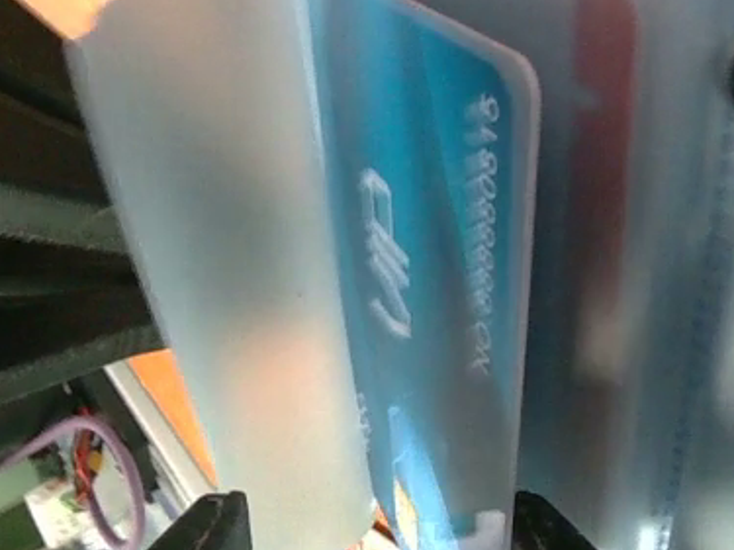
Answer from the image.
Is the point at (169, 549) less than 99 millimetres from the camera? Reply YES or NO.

YES

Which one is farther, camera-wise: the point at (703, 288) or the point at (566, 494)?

the point at (566, 494)

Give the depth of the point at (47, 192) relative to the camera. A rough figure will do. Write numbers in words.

one hundred one millimetres

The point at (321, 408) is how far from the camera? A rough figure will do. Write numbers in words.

one hundred twenty-five millimetres

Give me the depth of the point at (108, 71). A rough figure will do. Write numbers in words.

ninety millimetres

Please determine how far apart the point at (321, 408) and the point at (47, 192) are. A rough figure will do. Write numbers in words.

fifty-three millimetres

